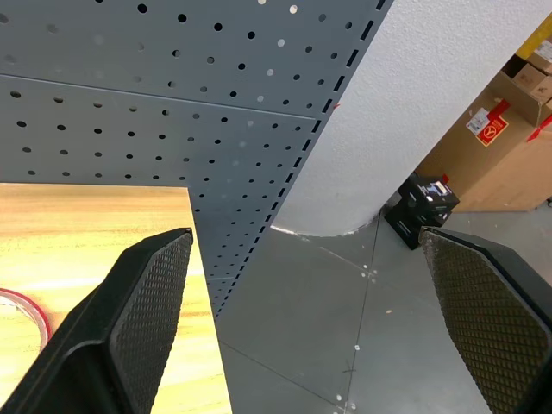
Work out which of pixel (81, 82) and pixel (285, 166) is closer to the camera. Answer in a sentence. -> Pixel (81, 82) is the nearer one.
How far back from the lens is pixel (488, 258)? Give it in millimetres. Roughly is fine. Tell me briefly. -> Approximately 74 mm.
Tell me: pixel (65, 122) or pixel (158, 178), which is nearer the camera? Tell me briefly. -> Looks like pixel (65, 122).
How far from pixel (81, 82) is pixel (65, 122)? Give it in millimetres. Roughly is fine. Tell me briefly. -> roughly 44 mm
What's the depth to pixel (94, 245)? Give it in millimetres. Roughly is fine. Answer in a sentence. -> That's 284 mm.
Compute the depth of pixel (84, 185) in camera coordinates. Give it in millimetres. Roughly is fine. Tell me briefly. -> 315 mm, roughly.
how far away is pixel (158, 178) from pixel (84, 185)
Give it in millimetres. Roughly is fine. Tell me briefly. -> 72 mm or so.
